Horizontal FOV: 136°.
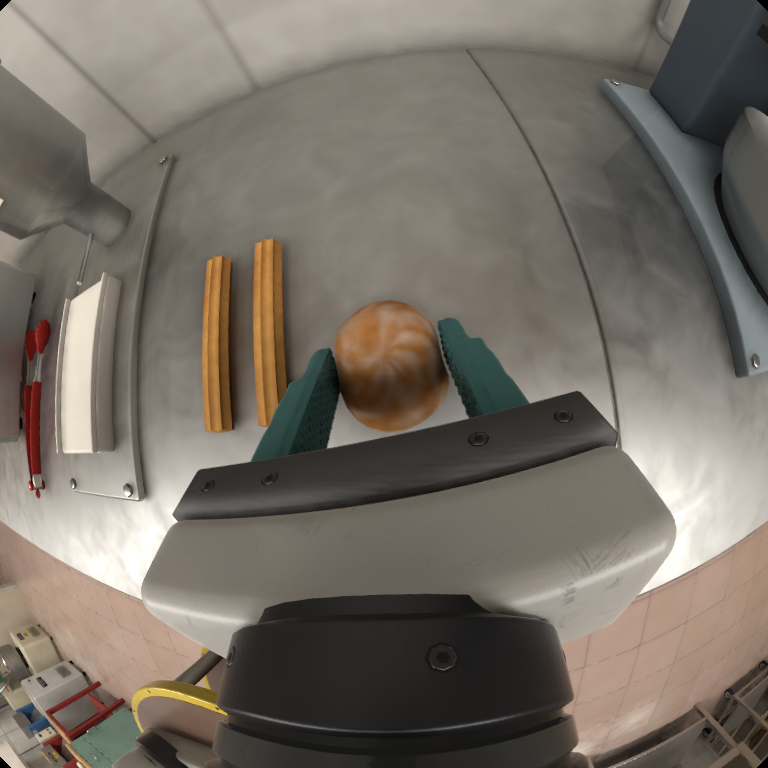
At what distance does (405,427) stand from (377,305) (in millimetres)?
67

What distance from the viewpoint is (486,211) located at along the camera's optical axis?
0.743 ft

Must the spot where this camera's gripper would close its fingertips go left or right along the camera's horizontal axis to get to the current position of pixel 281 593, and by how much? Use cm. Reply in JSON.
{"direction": "left", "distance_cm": 2.0}

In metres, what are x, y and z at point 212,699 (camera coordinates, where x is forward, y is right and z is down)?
(0.200, -0.194, 0.357)

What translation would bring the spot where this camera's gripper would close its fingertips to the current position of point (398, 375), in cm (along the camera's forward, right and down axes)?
(-3.0, 0.5, 1.4)

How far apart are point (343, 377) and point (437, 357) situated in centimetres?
4.9

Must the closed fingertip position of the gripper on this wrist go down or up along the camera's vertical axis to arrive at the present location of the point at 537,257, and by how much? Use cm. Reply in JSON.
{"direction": "up", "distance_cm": 7.9}

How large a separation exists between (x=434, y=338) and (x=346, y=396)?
0.055m

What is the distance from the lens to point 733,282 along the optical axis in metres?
0.161

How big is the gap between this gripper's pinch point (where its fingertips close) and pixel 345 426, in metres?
0.068

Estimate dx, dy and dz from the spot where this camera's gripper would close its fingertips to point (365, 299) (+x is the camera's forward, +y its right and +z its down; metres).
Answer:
(0.047, -0.016, -0.044)

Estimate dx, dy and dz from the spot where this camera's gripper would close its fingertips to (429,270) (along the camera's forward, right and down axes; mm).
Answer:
(43, 31, -66)

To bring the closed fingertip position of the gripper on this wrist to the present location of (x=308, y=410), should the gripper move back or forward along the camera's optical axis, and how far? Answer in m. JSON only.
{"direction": "back", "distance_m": 0.057}

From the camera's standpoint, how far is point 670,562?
0.548 ft

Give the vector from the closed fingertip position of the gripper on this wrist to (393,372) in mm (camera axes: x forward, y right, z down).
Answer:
(-30, 2, 13)

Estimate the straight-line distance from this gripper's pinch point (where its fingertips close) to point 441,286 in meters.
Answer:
0.077

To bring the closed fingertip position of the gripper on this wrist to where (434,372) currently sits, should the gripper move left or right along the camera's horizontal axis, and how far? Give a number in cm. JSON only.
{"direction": "right", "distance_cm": 2.3}

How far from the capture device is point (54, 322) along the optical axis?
1.034 feet

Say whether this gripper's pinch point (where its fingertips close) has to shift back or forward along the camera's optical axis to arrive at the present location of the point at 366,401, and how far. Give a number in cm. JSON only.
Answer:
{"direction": "back", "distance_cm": 2.5}

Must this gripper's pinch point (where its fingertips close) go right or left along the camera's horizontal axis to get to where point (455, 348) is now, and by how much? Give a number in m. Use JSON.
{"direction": "right", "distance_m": 0.029}
